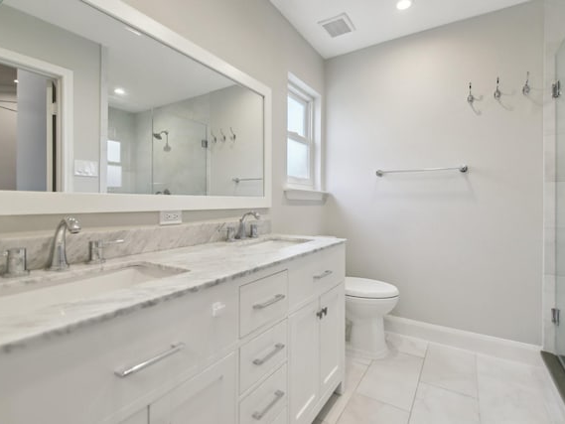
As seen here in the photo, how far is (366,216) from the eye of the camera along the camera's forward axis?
2462 mm

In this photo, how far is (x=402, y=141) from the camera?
7.53 feet

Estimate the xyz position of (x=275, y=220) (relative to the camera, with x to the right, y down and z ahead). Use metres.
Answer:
(-0.05, 0.06, 2.00)

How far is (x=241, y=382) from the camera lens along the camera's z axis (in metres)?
0.89

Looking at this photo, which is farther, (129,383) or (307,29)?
(307,29)

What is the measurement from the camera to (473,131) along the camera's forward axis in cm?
204

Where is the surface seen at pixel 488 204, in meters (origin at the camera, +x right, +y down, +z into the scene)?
(1.44, -0.06, 2.00)

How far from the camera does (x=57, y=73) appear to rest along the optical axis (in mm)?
962

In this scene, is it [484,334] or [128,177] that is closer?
[128,177]

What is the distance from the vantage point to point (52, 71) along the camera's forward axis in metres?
0.95

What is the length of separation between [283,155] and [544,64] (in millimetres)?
1786

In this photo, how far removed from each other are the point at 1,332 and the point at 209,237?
1050mm

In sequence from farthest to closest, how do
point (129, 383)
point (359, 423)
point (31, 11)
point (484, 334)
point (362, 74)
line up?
point (362, 74) → point (484, 334) → point (359, 423) → point (31, 11) → point (129, 383)

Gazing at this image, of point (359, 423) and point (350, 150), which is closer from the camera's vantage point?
point (359, 423)

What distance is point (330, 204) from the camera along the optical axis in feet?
8.72

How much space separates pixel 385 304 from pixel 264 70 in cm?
173

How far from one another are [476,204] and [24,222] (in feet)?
8.03

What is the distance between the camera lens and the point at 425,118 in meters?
2.20

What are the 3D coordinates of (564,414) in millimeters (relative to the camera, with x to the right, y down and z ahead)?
(1399, 1004, 1406)

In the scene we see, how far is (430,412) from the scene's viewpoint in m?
1.45

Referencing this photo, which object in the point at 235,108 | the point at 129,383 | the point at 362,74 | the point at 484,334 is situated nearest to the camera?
the point at 129,383

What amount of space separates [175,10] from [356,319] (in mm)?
2080

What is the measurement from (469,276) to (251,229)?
1611mm
